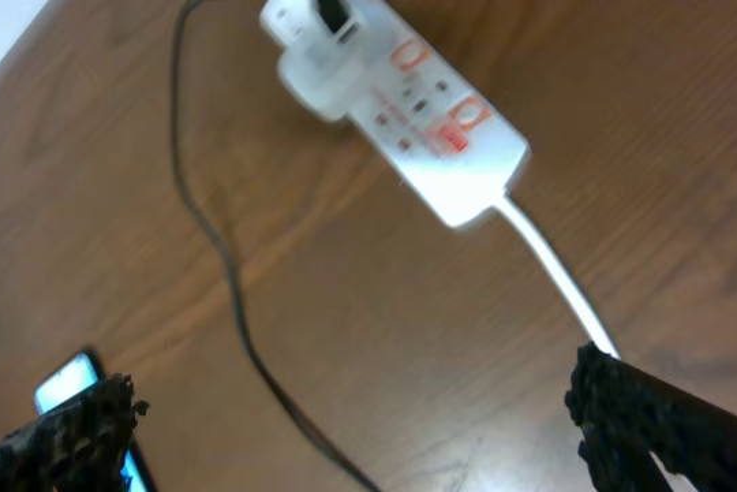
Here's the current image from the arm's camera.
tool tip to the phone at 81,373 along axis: 0.22 meters
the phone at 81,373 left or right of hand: left
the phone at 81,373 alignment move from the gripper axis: left: 0.21 meters / down: 0.18 meters
